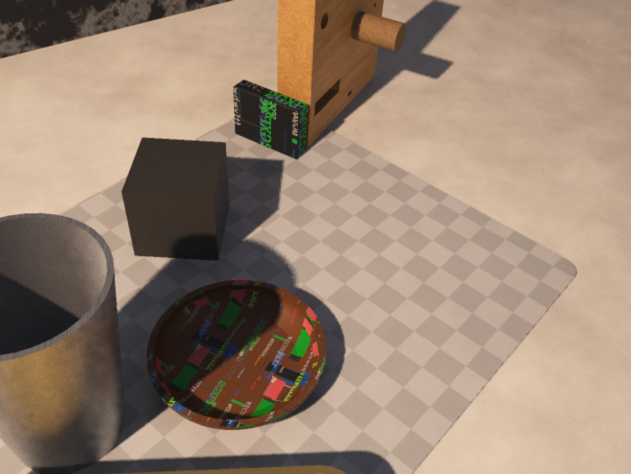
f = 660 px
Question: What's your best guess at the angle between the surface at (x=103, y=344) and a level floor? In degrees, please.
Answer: 84

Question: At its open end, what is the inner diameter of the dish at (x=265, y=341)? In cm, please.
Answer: 9

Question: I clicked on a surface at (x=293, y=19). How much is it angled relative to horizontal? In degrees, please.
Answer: 90

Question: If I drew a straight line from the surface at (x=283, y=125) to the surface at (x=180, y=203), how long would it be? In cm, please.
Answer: 14

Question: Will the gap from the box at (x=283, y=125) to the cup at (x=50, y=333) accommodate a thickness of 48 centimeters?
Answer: Nope

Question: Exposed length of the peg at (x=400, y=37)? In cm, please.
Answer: 4

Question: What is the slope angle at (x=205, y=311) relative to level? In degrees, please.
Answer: 37

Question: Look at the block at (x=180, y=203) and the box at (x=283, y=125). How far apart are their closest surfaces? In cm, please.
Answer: 7

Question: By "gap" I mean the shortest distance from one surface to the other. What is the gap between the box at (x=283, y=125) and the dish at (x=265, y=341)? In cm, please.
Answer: 15

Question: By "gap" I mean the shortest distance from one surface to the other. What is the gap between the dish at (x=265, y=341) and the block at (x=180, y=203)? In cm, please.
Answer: 3

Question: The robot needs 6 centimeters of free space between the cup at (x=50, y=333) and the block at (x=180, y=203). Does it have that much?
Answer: Yep

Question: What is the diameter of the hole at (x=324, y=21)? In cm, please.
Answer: 1

